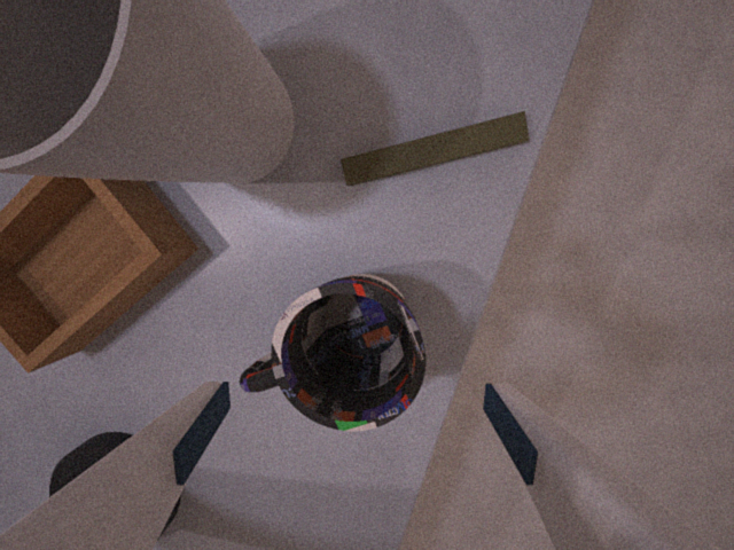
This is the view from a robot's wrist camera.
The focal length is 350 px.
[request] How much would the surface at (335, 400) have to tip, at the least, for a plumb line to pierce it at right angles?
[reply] 85 degrees
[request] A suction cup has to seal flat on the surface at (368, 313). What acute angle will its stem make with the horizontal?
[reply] 90 degrees
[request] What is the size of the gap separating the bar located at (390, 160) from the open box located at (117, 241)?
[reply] 0.11 m
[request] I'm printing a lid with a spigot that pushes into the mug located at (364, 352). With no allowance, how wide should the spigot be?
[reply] 0.06 m
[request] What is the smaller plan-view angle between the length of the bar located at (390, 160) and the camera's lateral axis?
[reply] 13 degrees
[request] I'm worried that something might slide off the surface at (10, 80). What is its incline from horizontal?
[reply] 86 degrees
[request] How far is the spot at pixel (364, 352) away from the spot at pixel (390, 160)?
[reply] 0.12 m
